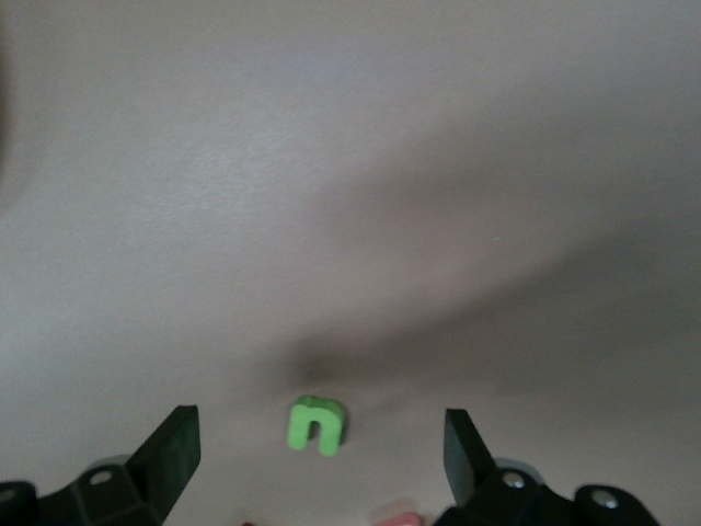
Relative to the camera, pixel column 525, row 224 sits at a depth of 170 mm.
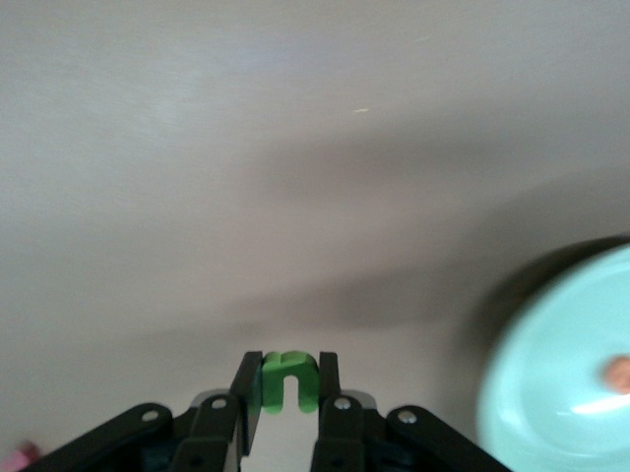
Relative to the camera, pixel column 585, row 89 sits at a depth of 196 mm.
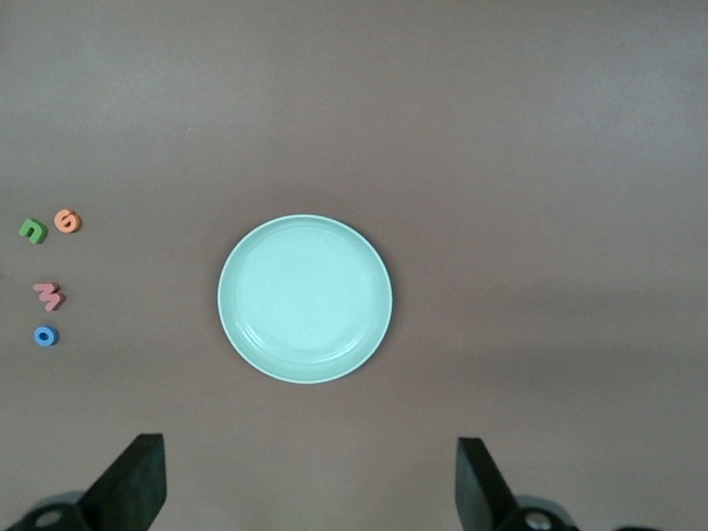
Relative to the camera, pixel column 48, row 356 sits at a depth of 608 mm.
